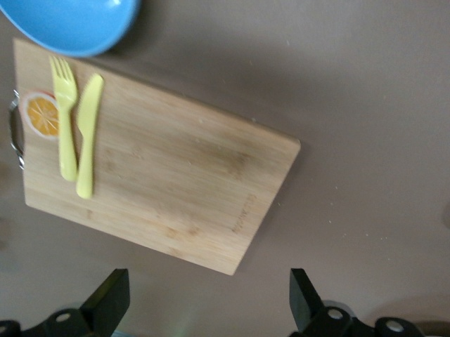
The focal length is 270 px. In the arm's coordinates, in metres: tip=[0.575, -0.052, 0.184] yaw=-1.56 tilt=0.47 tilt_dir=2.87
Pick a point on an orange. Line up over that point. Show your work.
Orange: at (38, 104)
Going straight down, the gripper lands at: (239, 147)
Offset right in the image ≈ -0.237 m
Offset up in the image ≈ 0.046 m
Image right, in the arm's axes = (cos(yaw), sin(yaw)) = (cos(-1.56), sin(-1.56)) = (0.011, -1.000)
Image up, in the arm's axes = (-sin(yaw), cos(yaw)) = (1.000, 0.011)
Move = offset right × image right + offset up × image up = -0.237 × (0.011, -1.000) + 0.046 × (1.000, 0.011) = (0.043, 0.238) m
Goal = tip + move = (0.575, -0.052) + (0.043, 0.238) = (0.618, 0.186) m
Length of the move = √(0.043² + 0.238²) = 0.242 m
Lined up already (within 0.02 m)? 0.242 ≥ 0.02, so no
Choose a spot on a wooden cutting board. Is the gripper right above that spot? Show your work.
Wooden cutting board: at (190, 173)
Going straight down, the gripper lands at: (239, 147)
Offset right in the image ≈ -0.060 m
Offset up in the image ≈ -0.038 m
Image right, in the arm's axes = (cos(yaw), sin(yaw)) = (cos(-1.56), sin(-1.56)) = (0.011, -1.000)
Image up, in the arm's axes = (-sin(yaw), cos(yaw)) = (1.000, 0.011)
Move = offset right × image right + offset up × image up = -0.060 × (0.011, -1.000) + (-0.038) × (1.000, 0.011) = (-0.039, 0.060) m
Goal = tip + move = (0.575, -0.052) + (-0.039, 0.060) = (0.536, 0.008) m
Length of the move = √((-0.039)² + 0.060²) = 0.072 m
Lined up (within 0.02 m)? 0.072 ≥ 0.02, so no
